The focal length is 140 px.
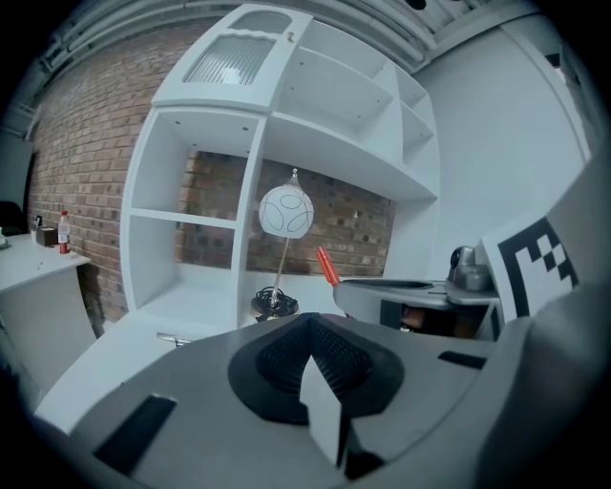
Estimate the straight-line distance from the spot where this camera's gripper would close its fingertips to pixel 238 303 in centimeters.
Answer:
27.1

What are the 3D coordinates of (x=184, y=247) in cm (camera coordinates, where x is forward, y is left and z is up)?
(48.3, 49.5, -2.4)

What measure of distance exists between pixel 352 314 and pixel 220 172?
0.634 m

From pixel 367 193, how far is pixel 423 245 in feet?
1.241

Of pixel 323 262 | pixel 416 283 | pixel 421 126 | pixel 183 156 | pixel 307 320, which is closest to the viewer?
pixel 307 320

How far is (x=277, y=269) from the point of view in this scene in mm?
614

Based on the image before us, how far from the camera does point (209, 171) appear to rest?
18.73 inches

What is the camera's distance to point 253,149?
0.842 feet

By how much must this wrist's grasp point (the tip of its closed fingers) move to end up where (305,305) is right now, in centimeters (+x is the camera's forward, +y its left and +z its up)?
(38.0, 1.5, -17.2)

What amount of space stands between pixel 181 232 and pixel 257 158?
0.459 meters

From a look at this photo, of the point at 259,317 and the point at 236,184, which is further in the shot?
the point at 236,184

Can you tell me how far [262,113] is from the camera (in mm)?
244

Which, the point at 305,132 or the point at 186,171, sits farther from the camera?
the point at 186,171

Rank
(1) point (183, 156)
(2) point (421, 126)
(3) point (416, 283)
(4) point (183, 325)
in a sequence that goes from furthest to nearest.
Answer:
(2) point (421, 126)
(1) point (183, 156)
(4) point (183, 325)
(3) point (416, 283)

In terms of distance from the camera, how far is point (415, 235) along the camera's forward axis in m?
0.581

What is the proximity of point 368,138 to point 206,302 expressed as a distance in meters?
0.846

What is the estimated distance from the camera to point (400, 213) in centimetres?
67.0

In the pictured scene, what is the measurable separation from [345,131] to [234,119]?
51.5cm

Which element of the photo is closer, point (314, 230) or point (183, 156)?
point (183, 156)

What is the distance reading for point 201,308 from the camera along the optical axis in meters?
0.324

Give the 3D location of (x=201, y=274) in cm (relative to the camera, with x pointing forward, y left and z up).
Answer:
(44.8, 37.9, -11.8)

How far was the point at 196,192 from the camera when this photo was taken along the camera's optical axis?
18.55 inches

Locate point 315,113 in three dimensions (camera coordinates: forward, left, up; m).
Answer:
(0.504, -0.037, 0.560)

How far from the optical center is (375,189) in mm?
601

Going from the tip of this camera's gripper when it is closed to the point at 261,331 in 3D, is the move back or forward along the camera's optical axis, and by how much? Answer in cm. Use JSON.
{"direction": "back", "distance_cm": 4.0}

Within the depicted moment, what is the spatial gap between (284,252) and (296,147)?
32.4 cm

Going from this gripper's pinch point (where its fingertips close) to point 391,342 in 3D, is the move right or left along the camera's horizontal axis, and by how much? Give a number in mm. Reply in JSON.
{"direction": "right", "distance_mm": 33}
